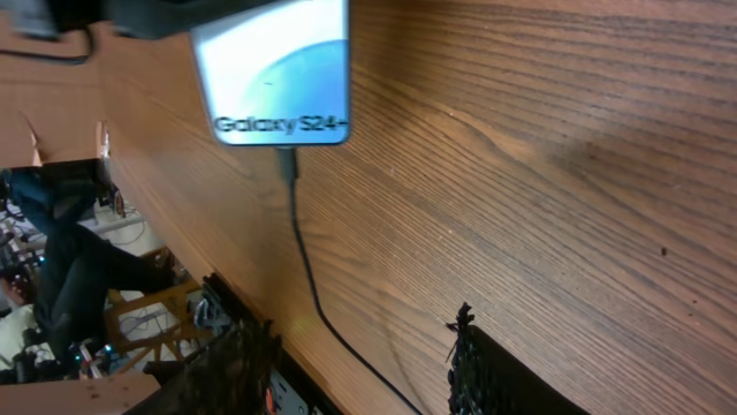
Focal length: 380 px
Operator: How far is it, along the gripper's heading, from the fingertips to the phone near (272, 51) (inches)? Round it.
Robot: About 5 in
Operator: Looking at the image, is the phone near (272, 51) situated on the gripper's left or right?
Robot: Left
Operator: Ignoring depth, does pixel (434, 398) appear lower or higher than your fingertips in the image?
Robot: Lower
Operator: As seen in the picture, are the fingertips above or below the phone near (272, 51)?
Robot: Below
